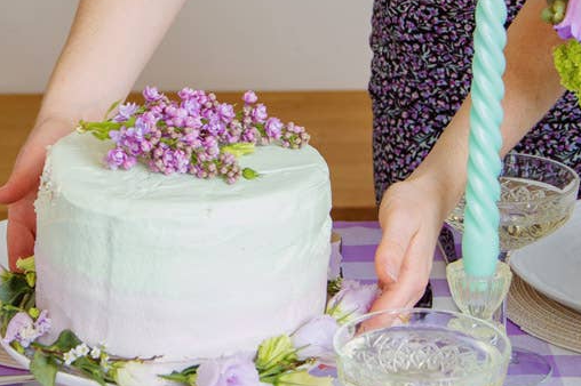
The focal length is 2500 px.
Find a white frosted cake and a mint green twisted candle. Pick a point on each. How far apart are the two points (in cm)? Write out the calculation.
White frosted cake: pixel (181, 251), depth ≈ 168.0 cm
Mint green twisted candle: pixel (487, 110), depth ≈ 168.7 cm
Offset in the image plane ≈ 22.8 cm
Depth offset = 168.7 − 168.0 = 0.7 cm
Total distance = √(offset in the image plane² + depth offset²) = √(22.8² + 0.7²) = 22.8 cm
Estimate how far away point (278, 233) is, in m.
1.703
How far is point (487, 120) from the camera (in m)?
1.690
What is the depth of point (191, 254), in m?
1.681
